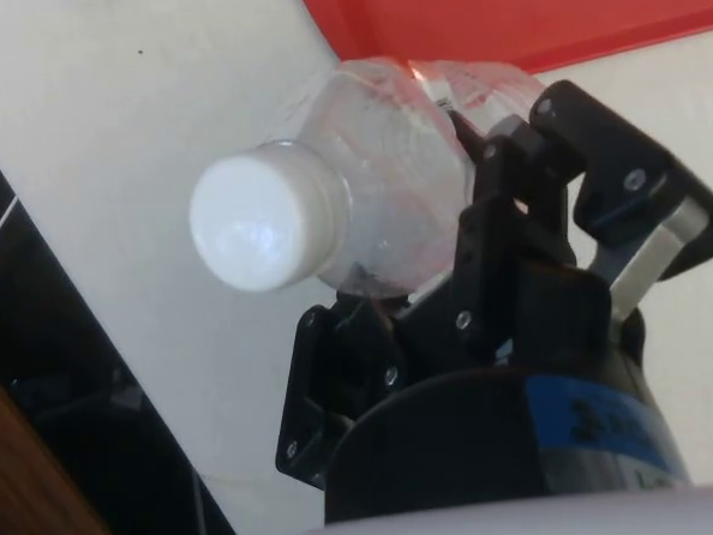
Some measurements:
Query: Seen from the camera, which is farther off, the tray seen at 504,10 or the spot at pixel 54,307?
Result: spot at pixel 54,307
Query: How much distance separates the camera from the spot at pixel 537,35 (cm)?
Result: 47.3
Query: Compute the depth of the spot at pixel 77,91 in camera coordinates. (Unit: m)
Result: 0.547
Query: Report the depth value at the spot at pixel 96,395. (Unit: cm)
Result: 154.5
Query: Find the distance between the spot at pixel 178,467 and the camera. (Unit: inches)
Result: 60.8
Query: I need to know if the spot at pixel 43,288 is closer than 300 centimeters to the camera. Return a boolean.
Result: true
